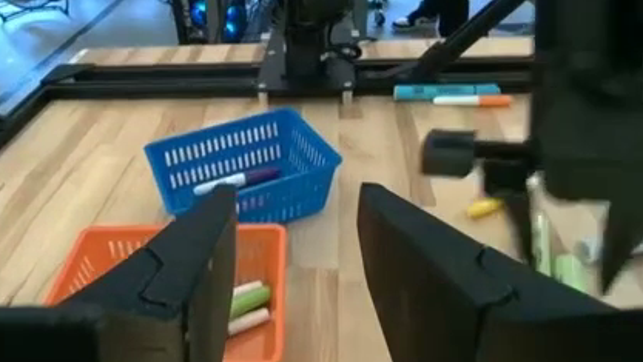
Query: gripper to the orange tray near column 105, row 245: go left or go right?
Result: Confirmed: left.
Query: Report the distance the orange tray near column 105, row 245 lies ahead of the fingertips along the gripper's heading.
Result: Approximately 22.4 cm.
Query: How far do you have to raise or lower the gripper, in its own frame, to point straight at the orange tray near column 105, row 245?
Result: Go 16.0 cm down.
